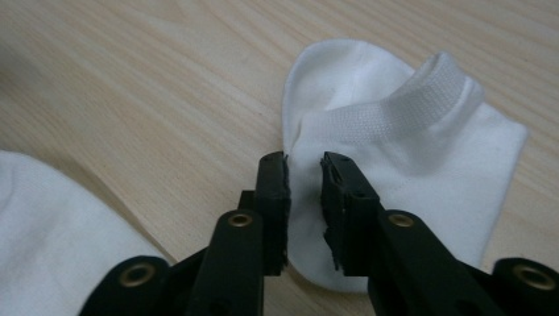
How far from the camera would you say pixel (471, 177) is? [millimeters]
Around 110 mm.
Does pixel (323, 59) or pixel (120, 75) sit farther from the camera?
Pixel (120, 75).
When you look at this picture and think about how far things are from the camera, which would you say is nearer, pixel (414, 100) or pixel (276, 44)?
Pixel (414, 100).
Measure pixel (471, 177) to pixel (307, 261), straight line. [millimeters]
Around 74 mm.
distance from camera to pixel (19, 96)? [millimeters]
Around 131 mm.
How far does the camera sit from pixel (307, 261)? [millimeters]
Around 87 mm.
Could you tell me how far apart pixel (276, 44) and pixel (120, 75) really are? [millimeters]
Around 77 mm.
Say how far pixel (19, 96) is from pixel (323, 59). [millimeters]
Around 139 mm.
